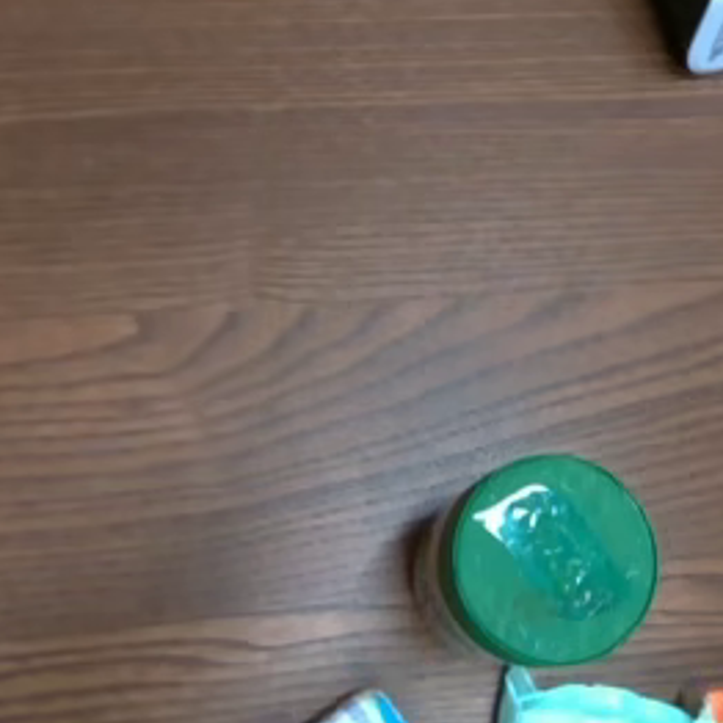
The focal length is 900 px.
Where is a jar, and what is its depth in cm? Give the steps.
Pixel: (539, 553)
Endpoints: (466, 491), (620, 645)
Apparent size = sqrt((620 - 466)^2 + (645 - 491)^2) = 218 px
Actual size: about 6.6 cm
Distance = focal length * actual size / apparent size = 900 * 6.6 / 218 = 27.2 cm
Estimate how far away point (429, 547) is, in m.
0.313
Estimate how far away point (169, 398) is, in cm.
35.0
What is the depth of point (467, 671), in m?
0.346
